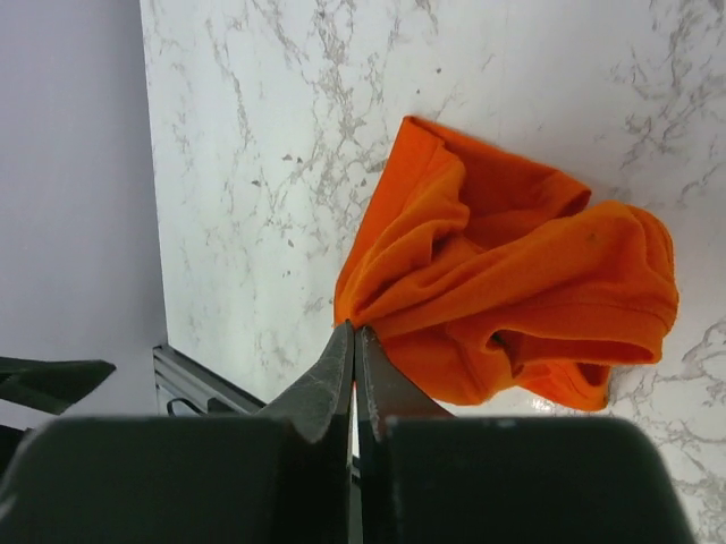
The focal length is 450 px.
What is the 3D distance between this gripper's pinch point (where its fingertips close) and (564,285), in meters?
0.103

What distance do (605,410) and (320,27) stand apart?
395mm

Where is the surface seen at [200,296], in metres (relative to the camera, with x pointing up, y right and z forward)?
(-0.034, -0.239, 0.656)

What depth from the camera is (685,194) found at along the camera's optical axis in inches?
9.52

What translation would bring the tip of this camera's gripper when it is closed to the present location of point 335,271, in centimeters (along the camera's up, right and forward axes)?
(2.2, -2.4, 29.6)

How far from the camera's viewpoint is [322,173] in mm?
437

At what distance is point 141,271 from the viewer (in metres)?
0.774

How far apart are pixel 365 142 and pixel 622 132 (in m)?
0.204

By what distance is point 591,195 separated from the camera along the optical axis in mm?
274

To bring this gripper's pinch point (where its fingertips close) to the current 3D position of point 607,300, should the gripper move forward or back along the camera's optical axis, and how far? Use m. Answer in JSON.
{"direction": "forward", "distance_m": 0.045}

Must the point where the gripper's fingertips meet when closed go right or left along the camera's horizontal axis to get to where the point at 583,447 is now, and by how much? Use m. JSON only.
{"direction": "right", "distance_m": 0.018}

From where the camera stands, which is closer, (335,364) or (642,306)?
(335,364)

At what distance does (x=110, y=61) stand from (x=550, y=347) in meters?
0.768

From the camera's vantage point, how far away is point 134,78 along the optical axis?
0.711m

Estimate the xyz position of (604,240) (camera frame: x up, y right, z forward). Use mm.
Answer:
(14, 106, 193)

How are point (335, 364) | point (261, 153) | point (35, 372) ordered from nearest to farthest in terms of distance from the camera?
point (335, 364)
point (35, 372)
point (261, 153)

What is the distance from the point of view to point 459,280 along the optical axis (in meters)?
0.183

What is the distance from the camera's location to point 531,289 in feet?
0.615

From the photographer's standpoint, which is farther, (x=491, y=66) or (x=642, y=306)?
(x=491, y=66)

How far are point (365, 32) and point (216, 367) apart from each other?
498 millimetres

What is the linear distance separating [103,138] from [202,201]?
0.239 meters

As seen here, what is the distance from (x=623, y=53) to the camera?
252mm

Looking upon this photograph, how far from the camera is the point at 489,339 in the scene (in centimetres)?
20.1

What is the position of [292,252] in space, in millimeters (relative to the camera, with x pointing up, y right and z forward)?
(23, -76, 489)

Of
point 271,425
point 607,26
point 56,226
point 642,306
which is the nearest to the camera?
point 271,425

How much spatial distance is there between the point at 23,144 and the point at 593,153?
72.5cm

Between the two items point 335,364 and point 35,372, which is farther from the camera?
point 35,372
